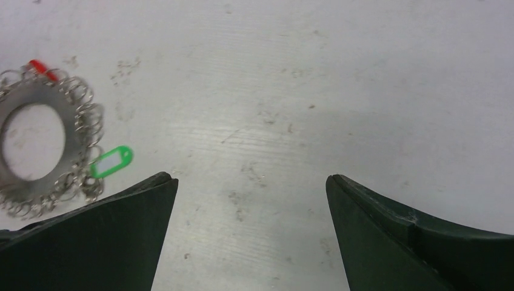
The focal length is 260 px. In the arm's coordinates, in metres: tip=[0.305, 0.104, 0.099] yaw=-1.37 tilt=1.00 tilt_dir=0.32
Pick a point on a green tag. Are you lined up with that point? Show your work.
Green tag: pixel (114, 160)
Going straight down, the gripper lands at: (269, 176)
Offset right in the image ≈ -0.162 m
Offset up in the image ≈ 0.016 m
Image right, in the arm's axes = (cos(yaw), sin(yaw)) = (cos(-1.37), sin(-1.37)) = (0.199, -0.980)
Image up, in the arm's axes = (-sin(yaw), cos(yaw)) = (0.980, 0.199)
Move = offset right × image right + offset up × image up = -0.162 × (0.199, -0.980) + 0.016 × (0.980, 0.199) = (-0.017, 0.162) m
Goal = tip + move = (0.305, 0.104) + (-0.017, 0.162) = (0.288, 0.266) m
Distance to move = √((-0.017)² + 0.162²) = 0.163 m
Lined up (within 0.02 m)? 0.163 ≥ 0.02, so no
